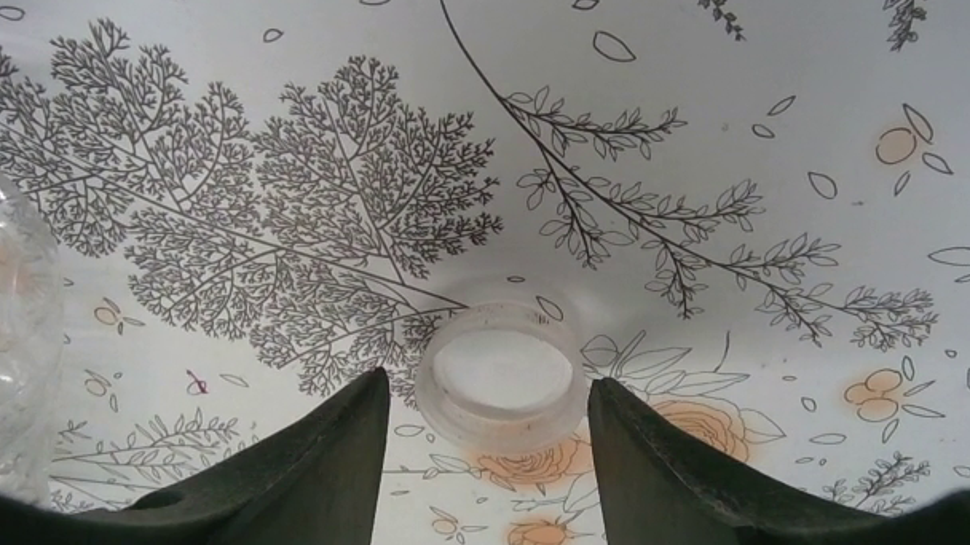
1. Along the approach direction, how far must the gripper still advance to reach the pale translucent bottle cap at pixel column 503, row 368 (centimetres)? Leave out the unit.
0.7
